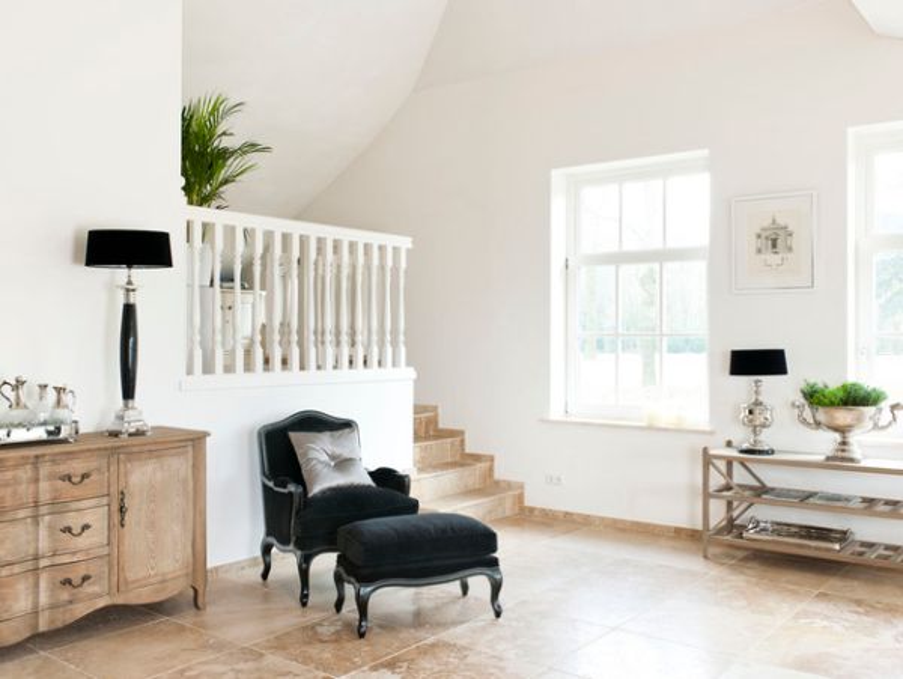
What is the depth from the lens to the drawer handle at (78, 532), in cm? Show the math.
Opposite edges: (60, 531), (91, 527)
Real span across the view ≈ 13.5 cm
Apparent span = √((91 − 60)² + (531 − 527)²) = 31 px
Focal length ≈ 860 px
Depth = focal length × real span / apparent span = 860 × 13.5 / 31 = 374.5 cm
